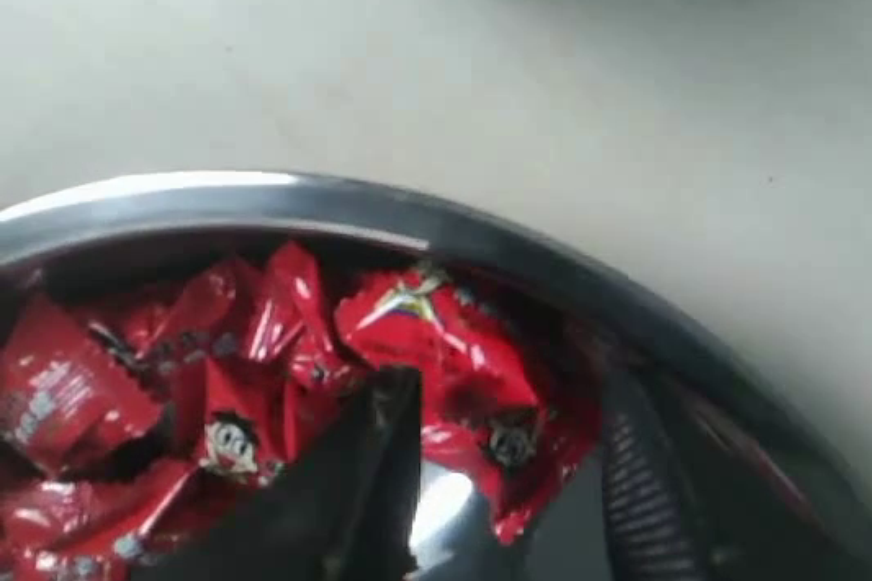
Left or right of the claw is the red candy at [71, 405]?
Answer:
left
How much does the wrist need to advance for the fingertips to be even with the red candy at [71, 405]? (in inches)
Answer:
0.9
